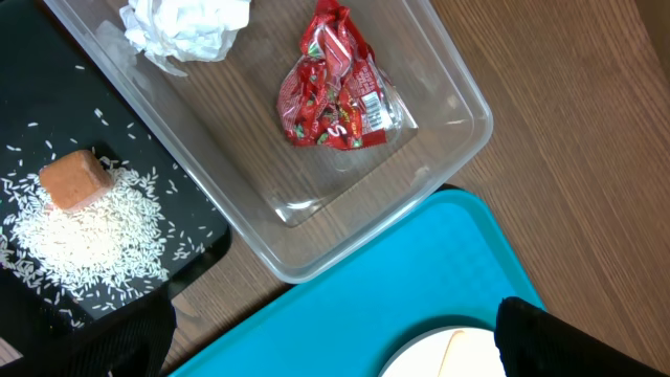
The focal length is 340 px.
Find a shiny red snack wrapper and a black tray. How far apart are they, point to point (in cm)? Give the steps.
Shiny red snack wrapper: at (338, 115), depth ≈ 28.7 cm
Black tray: at (54, 93), depth ≈ 27.2 cm
Difference in the image plane ≈ 23.0 cm
Depth difference = 28.7 − 27.2 = 1.5 cm
Total distance = √(difference in the image plane² + depth difference²) = √(23.0² + 1.5²) = 23.0 cm
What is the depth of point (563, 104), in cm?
35.3
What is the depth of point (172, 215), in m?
0.299
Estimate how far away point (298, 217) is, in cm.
32.2
